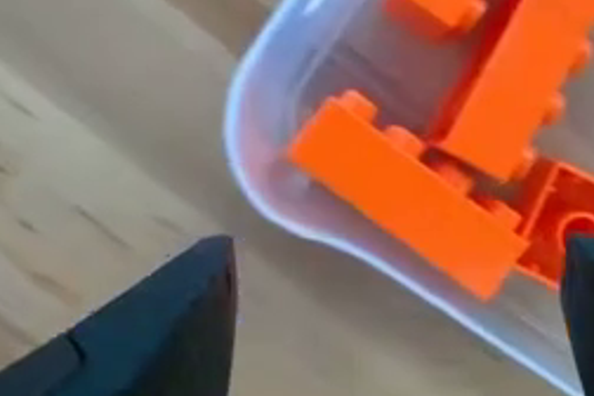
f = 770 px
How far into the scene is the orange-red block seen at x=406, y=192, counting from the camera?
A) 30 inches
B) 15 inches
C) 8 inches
C)
